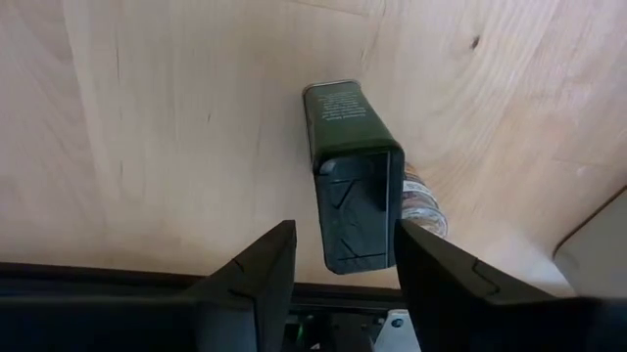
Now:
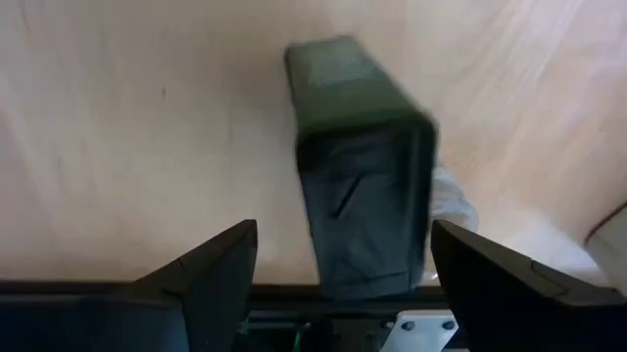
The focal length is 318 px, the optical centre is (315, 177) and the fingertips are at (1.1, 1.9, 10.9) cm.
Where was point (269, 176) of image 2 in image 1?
[285, 184]
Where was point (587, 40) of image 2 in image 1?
[537, 89]
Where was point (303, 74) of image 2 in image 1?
[316, 110]
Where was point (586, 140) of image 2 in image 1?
[544, 167]
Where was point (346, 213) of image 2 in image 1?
[345, 206]
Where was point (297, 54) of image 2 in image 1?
[313, 94]
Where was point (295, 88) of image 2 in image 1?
[310, 119]
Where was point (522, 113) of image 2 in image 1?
[489, 144]
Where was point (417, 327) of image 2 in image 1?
[405, 324]
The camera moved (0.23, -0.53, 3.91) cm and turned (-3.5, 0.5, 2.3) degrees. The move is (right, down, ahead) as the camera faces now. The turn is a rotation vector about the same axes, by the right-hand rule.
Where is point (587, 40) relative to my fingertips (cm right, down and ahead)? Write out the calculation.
Match in image 1: (537, 89)
Lens distortion: small
Without the rotation = (537, 89) rotated by (3.5, -0.5, -2.3) degrees = (533, 59)
Parallax in x = 533 - 587 = -54 px
Pixels from centre = 533 - 315 = 218 px
Depth = (focal length · move right - pixels from centre · move ahead) / parallax = (318 · 0.23 - 218 · 3.91) / (-54) = (73.14 - 852.38) / (-54) = -779.24 / (-54) = 14.4 cm
Right of the camera ≈ 12.5 cm
Down from the camera ≈ -6.3 cm
From the fingertips = (right, down, depth) - fingertips = (12.5, -6.3, 14.4) - (1.1, 1.9, 10.9) = (11.4, -8.2, 3.5) cm
Between the fingers? no
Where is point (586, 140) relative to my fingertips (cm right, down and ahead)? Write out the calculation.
Match in image 1: (544, 167)
Lens distortion: small
Without the rotation = (544, 167) rotated by (3.5, -0.5, -2.3) degrees = (540, 138)
Parallax in x = 540 - 586 = -46 px
Pixels from centre = 540 - 315 = 225 px
Depth = (focal length · move right - pixels from centre · move ahead) / parallax = (318 · 0.23 - 225 · 3.91) / (-46) = (73.14 - 879.75) / (-46) = -806.61 / (-46) = 17.5 cm
Right of the camera ≈ 15.1 cm
Down from the camera ≈ -2.1 cm
From the fingertips = (right, down, depth) - fingertips = (15.1, -2.1, 17.5) - (1.1, 1.9, 10.9) = (14.0, -4.0, 6.6) cm
Between the fingers? no
